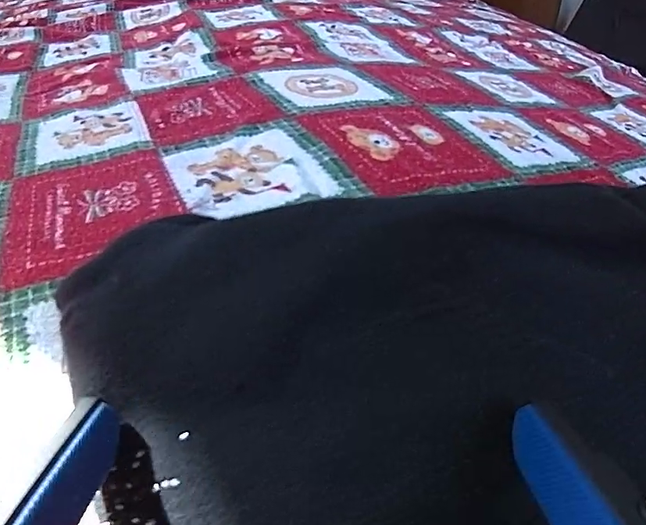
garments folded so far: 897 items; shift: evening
[request] Estimate depth: point (289, 156). A rough figure will do.
[reply] 25 centimetres, roughly.
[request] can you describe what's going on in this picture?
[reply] a piece of plain black fabric is lying on a quilt with red and white squares, green borders and teddy bear prints. two blue gripper tips show at the bottom corners, and bright light is coming in at the lower left.
[request] How far off is point (181, 464) from whoever took this picture? A rough figure will do.
[reply] Around 10 centimetres.
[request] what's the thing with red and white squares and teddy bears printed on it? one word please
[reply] quilt
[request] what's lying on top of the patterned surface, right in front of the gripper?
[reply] a piece of black fabric
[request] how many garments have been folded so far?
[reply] 897 items have been folded so far.
[request] From this vantage point, how far off is point (553, 145)? A rough figure will do.
[reply] Looks like 31 centimetres.
